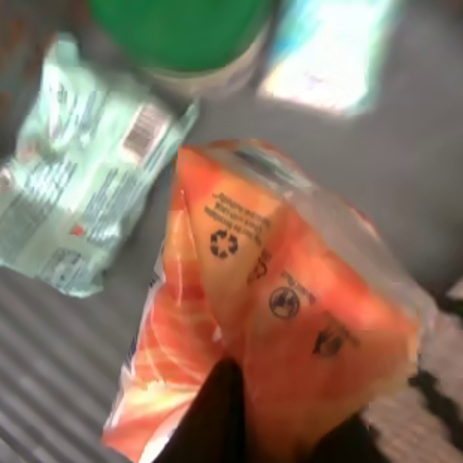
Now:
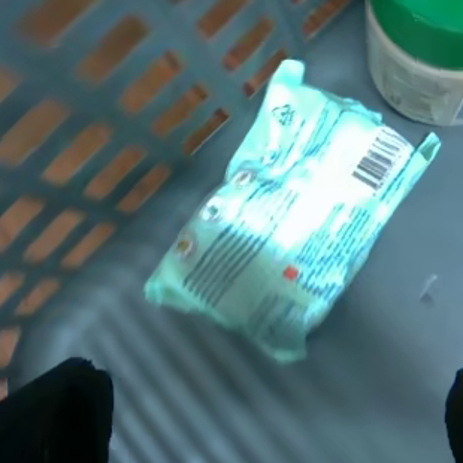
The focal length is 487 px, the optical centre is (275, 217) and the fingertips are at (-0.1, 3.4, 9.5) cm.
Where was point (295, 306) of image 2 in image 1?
[80, 258]
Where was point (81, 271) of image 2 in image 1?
out of view
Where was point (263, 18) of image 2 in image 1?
[18, 17]
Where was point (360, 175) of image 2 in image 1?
[129, 145]
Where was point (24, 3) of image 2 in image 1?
out of view
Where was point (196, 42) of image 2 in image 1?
out of view
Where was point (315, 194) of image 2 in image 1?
[92, 164]
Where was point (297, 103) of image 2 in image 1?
[70, 84]
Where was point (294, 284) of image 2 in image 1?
[80, 239]
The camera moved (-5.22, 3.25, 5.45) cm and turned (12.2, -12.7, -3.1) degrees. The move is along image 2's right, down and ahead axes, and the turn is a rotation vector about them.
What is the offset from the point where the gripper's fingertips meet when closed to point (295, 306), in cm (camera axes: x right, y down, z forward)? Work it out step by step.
Same point in image 1: (80, 258)
Lens distortion: small
Without the rotation = (80, 258) rotated by (-12.2, 12.7, 3.1) degrees = (188, 353)
Disparity in x = 188 - 295 = -107 px
Pixels from centre = 188 - 275 = -87 px
Depth = (focal length * move right - pixels from centre * move ahead) / disparity = (487 * (-5.22) - (-87) * 5.45) / (-107) = (-2542.14 - (-474.15)) / (-107) = -2067.99 / (-107) = 19.3 cm
Right of the camera = (x - centre x) * depth / focal length = (295 - 275) * 19.3 / 487 = 0.8 cm
Down from the camera = (y - centre y) * depth / focal length = (306 - 217) * 19.3 / 487 = 3.5 cm
From the fingertips = (right, down, depth) - fingertips = (0.8, 3.5, 19.3) - (-0.1, 3.4, 9.5) = (0.9, 0.1, 9.8) cm
Between the fingers? no
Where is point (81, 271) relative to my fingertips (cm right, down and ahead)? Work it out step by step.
Same point in image 1: out of view, so can't triangulate
Estimated depth ≈ 22.6 cm
Right of the camera = (x - centre x) * depth / focal length = (81 - 275) * 22.6 / 487 = -9.0 cm
Down from the camera = (y - centre y) * depth / focal length = (271 - 217) * 22.6 / 487 = 2.5 cm
From the fingertips = (right, down, depth) - fingertips = (-9.0, 2.5, 22.6) - (-0.1, 3.4, 9.5) = (-8.9, -0.9, 13.1) cm
Between the fingers? no
